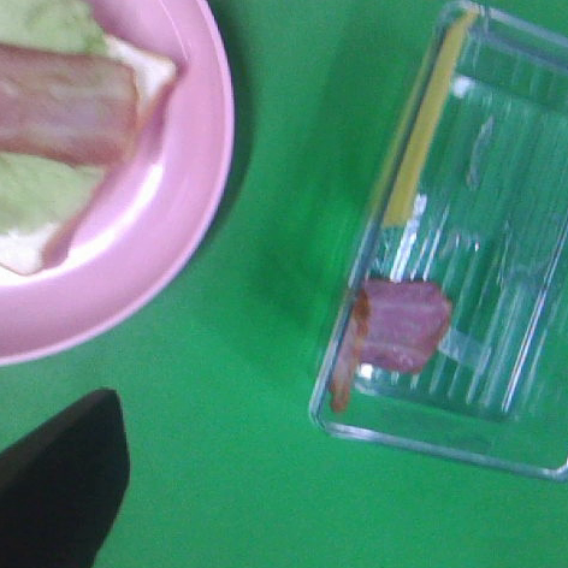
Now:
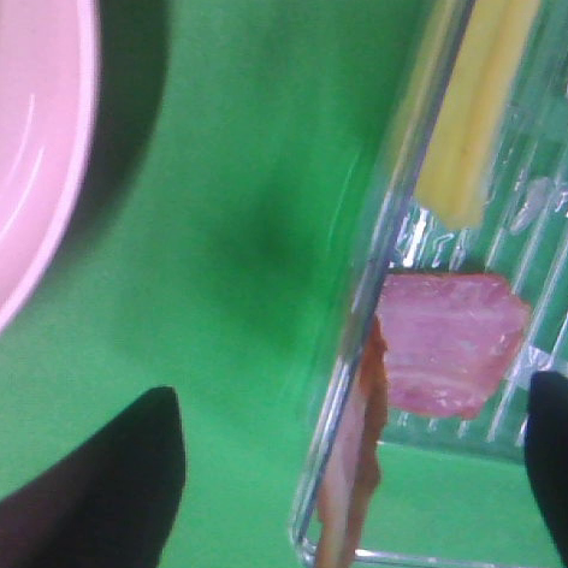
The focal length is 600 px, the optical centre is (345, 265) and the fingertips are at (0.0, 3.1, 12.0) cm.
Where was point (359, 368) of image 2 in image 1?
[354, 309]
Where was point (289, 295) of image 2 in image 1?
[307, 291]
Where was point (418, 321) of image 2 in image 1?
[385, 310]
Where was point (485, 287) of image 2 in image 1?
[424, 289]
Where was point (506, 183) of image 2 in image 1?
[435, 229]
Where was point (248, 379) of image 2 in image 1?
[278, 344]
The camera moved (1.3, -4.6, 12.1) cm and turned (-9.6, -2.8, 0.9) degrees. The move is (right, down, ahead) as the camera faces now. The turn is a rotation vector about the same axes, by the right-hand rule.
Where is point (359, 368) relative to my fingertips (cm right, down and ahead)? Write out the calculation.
In image 1: (354, 309)
Lens distortion: small
Corrected for the turn = (354, 309) rotated by (9.6, 2.8, -0.9) degrees = (383, 208)
Shift in y = 208 - 368 = -160 px
Pixels from centre = 208 - 265 = -57 px
Depth = (focal length · move down - pixels from centre · move ahead) / shift = (600 · (-4.6) - (-57) · 12.1) / (-160) = (-2760 - (-689.7)) / (-160) = -2070.3 / (-160) = 12.9 cm
Right of the camera = (x - centre x) · depth / focal length = (359 - 345) · 12.9 / 600 = 0.3 cm
Down from the camera = (y - centre y) · depth / focal length = (368 - 265) · 12.9 / 600 = 2.2 cm
From the fingertips = (right, down, depth) - fingertips = (0.3, 2.2, 12.9) - (0.0, 3.1, 12.0) = (0.3, -0.9, 0.9) cm
Is that point where the fingertips would close? maybe
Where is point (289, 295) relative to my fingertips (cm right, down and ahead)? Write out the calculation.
In image 1: (307, 291)
Lens distortion: small
Corrected for the turn = (307, 291) rotated by (9.6, 2.8, -0.9) degrees = (336, 190)
Shift in y = 190 - 295 = -105 px
Pixels from centre = 190 - 265 = -75 px
Depth = (focal length · move down - pixels from centre · move ahead) / shift = (600 · (-4.6) - (-75) · 12.1) / (-105) = (-2760 - (-907.5)) / (-105) = -1852.5 / (-105) = 17.6 cm
Right of the camera = (x - centre x) · depth / focal length = (289 - 345) · 17.6 / 600 = -1.6 cm
Down from the camera = (y - centre y) · depth / focal length = (295 - 265) · 17.6 / 600 = 0.9 cm
From the fingertips = (right, down, depth) - fingertips = (-1.6, 0.9, 17.6) - (0.0, 3.1, 12.0) = (-1.6, -2.2, 5.6) cm
Is that point where the fingertips would close? no
